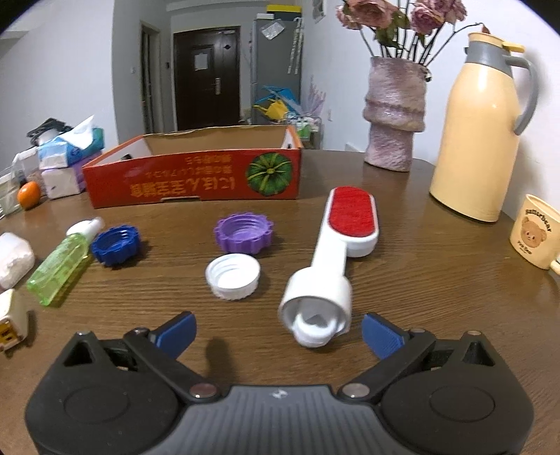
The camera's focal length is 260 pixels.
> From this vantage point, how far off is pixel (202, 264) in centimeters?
Its depth is about 23.3 centimetres.
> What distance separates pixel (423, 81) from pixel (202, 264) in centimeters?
Roughly 51.5 centimetres.
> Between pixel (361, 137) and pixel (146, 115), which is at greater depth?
Farther: pixel (146, 115)
